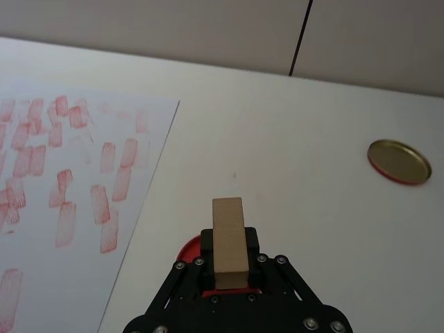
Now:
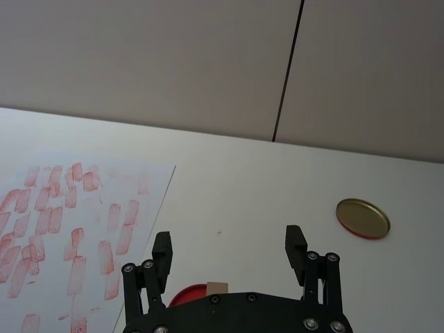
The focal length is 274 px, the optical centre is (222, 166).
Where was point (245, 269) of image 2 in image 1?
[266, 218]
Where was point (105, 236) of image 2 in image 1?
[98, 180]
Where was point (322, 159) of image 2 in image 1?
[350, 96]
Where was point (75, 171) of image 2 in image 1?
[59, 104]
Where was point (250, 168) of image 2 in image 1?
[267, 105]
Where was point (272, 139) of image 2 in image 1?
[289, 73]
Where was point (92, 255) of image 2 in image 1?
[84, 201]
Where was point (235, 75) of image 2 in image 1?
out of view
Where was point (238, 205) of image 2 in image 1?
[255, 145]
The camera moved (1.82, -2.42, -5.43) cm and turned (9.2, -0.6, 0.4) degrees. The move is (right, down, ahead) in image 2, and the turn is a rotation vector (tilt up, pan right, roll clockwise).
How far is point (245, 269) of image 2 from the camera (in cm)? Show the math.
In image 1: (266, 218)
Lens distortion: small
With the camera's turn undone = (266, 218) rotated by (-9.2, 0.6, -0.4) degrees = (272, 265)
Disparity in x = 272 − 245 = 27 px
Pixels from centre = 272 − 222 = 50 px
Depth = (focal length × move right − pixels from centre × move ahead) / disparity = (274 × 1.82 − 50 × (-5.43)) / 27 = (498.68 − (-271.5)) / 27 = 770.18 / 27 = 28.5 cm
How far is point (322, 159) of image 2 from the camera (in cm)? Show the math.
In image 1: (350, 96)
Lens distortion: small
With the camera's turn undone = (350, 96) rotated by (-9.2, 0.6, -0.4) degrees = (350, 140)
Disparity in x = 350 − 322 = 28 px
Pixels from centre = 350 − 222 = 128 px
Depth = (focal length × move right − pixels from centre × move ahead) / disparity = (274 × 1.82 − 128 × (-5.43)) / 28 = (498.68 − (-695.04)) / 28 = 1193.72 / 28 = 42.6 cm
